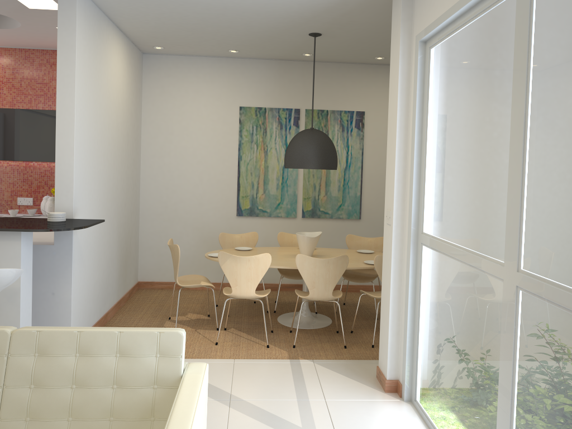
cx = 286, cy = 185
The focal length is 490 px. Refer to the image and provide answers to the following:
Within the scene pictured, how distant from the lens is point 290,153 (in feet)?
17.6

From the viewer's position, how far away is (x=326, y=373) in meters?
4.14

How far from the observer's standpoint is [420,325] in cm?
356

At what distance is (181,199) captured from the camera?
6.76m

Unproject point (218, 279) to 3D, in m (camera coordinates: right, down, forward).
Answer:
(-0.94, 1.29, 6.83)

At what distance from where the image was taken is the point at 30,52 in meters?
6.57

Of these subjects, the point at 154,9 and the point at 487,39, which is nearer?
the point at 487,39

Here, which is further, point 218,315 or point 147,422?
point 218,315

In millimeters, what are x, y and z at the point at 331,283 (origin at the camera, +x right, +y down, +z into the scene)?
(436, 940, 4732)

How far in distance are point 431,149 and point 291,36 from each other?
274 cm

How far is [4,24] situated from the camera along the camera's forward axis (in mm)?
5656

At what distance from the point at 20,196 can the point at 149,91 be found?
223cm

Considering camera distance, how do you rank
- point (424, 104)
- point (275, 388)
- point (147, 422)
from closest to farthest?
point (147, 422), point (424, 104), point (275, 388)

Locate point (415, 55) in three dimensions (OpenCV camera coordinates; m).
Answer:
(0.95, -0.96, 3.65)

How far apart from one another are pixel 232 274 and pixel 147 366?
244cm

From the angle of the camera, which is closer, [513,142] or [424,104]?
[513,142]

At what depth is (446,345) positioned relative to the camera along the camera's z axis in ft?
10.1

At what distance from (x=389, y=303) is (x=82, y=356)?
233cm

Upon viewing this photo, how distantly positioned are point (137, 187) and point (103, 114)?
1742 millimetres

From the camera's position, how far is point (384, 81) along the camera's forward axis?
688cm

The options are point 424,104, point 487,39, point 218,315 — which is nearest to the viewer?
point 487,39

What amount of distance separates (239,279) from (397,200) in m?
1.77

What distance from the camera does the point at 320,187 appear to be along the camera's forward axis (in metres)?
6.86
